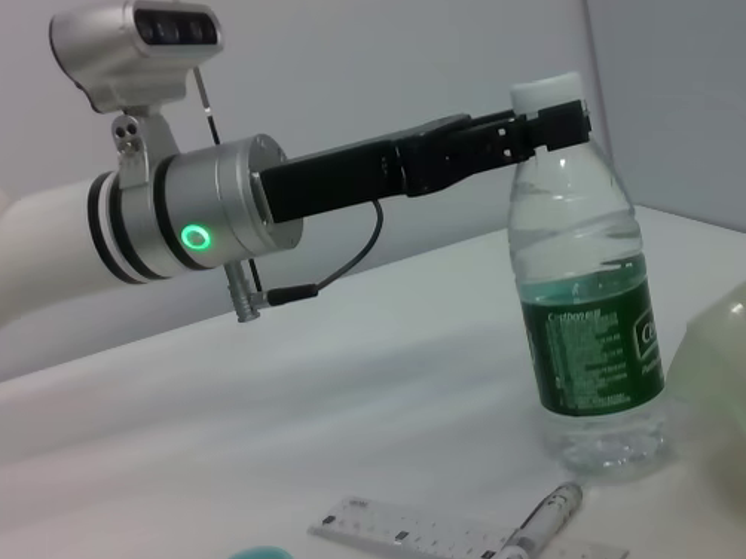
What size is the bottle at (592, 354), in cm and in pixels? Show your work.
Real span ≈ 15.1 cm
Endpoints: (561, 150), (611, 472)
Span in pixels = √((611 − 561)² + (472 − 150)²) = 326 px
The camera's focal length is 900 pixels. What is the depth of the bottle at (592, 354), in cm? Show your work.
Distance = focal length × real span / span in pixels = 900 × 15.1 / 326 = 41.7 cm
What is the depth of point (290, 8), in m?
0.767
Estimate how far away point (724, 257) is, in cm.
66.2
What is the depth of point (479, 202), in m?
0.862
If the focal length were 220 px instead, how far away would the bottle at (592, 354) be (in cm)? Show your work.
Distance = focal length × real span / span in pixels = 220 × 15.1 / 326 = 10.2 cm
